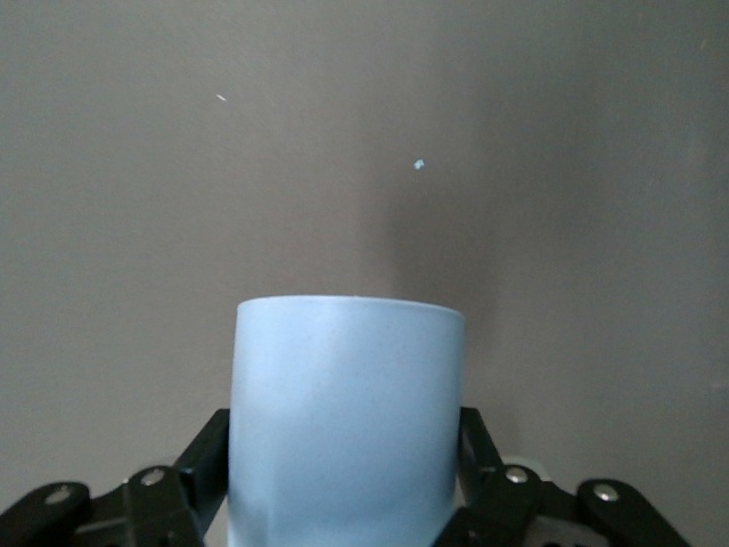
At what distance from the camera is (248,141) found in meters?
0.31

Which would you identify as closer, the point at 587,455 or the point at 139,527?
the point at 139,527

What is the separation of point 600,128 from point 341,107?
18.5 cm

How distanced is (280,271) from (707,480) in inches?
12.95

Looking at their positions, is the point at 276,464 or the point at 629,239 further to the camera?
the point at 629,239

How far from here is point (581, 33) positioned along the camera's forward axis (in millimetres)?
312

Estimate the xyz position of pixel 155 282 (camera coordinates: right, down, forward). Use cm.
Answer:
(-15.1, 0.5, 31.2)

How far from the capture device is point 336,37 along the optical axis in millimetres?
315

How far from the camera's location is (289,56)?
31.5cm

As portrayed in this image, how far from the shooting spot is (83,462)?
309 millimetres

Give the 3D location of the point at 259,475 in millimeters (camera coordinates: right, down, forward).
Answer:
(-28, 52, 114)

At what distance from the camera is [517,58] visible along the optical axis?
312 mm

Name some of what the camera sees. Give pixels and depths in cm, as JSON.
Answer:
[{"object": "cup", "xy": [347, 389], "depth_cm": 10.9}]

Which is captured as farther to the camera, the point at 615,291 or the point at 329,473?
the point at 615,291

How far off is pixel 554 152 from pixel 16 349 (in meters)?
0.41

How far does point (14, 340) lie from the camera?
31.3 cm

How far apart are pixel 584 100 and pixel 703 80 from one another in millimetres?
84

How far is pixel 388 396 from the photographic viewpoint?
0.364 ft
